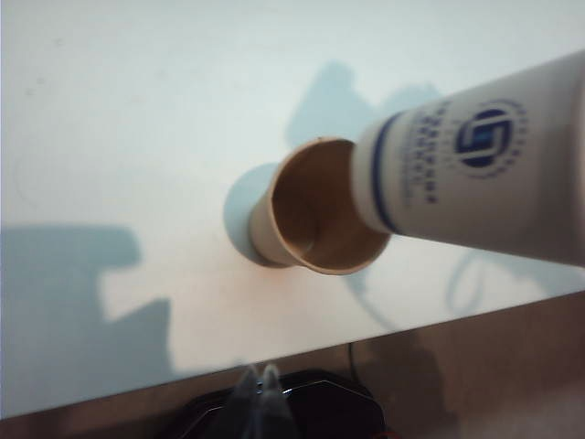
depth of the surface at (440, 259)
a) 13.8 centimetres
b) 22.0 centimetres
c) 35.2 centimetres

c

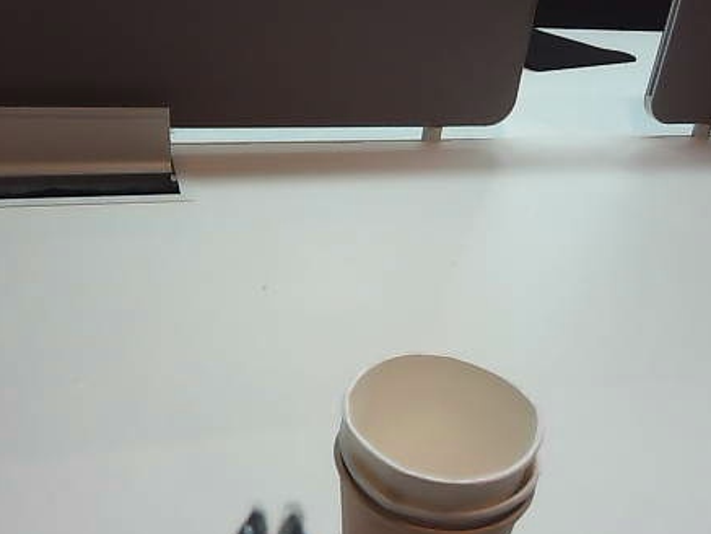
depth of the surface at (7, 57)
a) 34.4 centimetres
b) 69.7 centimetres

b

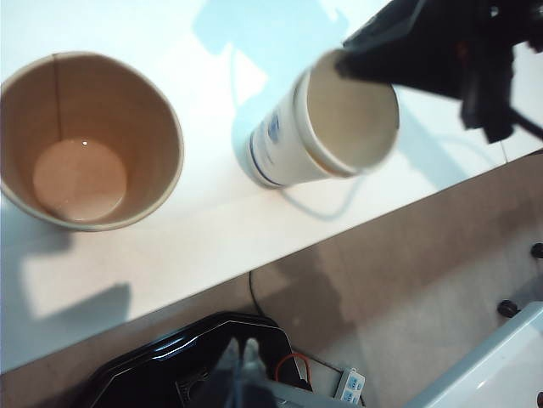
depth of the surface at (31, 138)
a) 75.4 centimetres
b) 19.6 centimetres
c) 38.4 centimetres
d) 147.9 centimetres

b

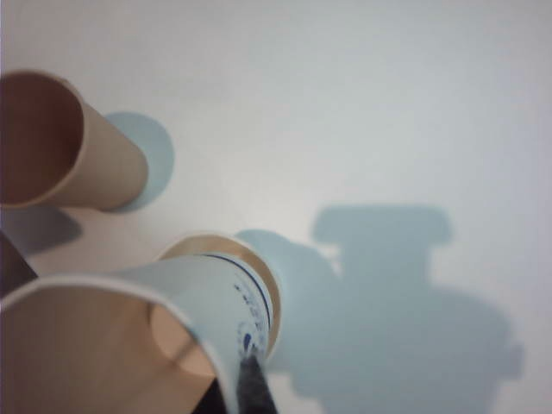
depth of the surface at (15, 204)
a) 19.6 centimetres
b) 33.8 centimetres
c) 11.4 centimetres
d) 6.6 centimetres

a

